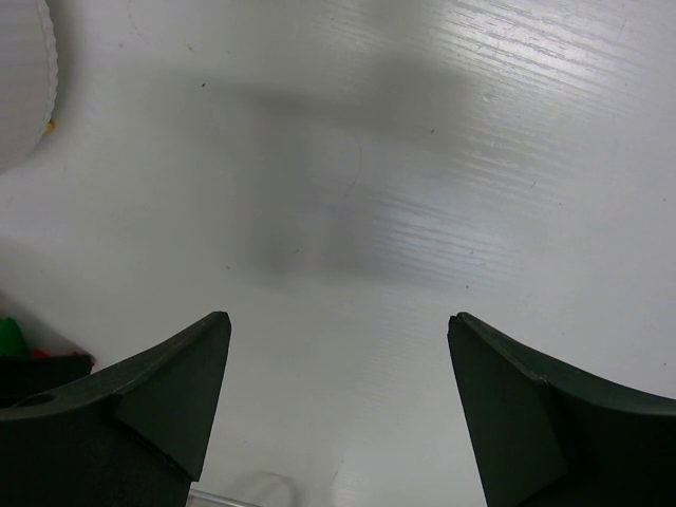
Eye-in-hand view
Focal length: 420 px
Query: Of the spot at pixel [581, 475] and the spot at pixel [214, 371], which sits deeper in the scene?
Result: The spot at pixel [214, 371].
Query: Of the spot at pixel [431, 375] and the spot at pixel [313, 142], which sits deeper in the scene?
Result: The spot at pixel [431, 375].
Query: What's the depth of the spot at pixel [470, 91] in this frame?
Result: 0.167 meters.
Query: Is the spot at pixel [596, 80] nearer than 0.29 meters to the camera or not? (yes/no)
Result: Yes.
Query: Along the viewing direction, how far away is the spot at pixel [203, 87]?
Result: 0.179 meters.
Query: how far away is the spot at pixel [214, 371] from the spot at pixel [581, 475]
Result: 0.102 meters.
